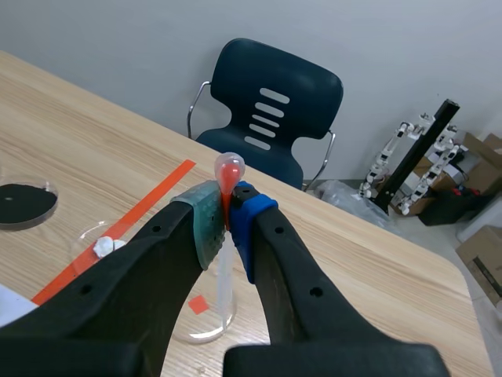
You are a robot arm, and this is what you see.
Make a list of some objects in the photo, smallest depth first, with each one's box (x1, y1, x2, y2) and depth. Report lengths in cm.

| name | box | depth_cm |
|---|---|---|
| clear petri dish | [173, 236, 238, 344] | 36.1 |
| orange paper square | [188, 295, 209, 315] | 36.1 |
| orange tape strip | [32, 160, 195, 305] | 36.2 |
| white cotton ball | [93, 236, 114, 258] | 36.5 |
| white cotton ball | [114, 240, 126, 251] | 37.5 |
| clear petri dish | [68, 220, 141, 276] | 38.3 |
| clear petri dish | [0, 175, 58, 231] | 39.1 |
| dark blue chair | [187, 38, 343, 188] | 109.3 |
| clear plastic bag | [316, 180, 402, 236] | 169.6 |
| cardboard box | [457, 225, 502, 310] | 170.8 |
| cardboard box | [463, 133, 502, 195] | 177.7 |

